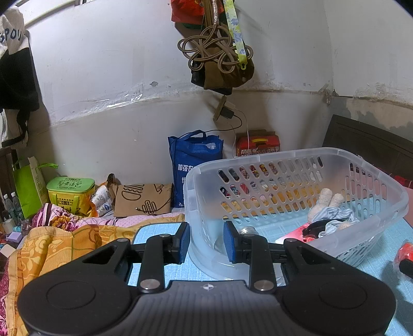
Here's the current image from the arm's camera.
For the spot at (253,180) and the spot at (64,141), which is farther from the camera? the spot at (64,141)
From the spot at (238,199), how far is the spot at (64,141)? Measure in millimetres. 999 mm
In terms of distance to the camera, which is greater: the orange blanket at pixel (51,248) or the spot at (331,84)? the spot at (331,84)
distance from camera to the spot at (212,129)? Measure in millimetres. 995 mm
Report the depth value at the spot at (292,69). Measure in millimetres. 931 mm
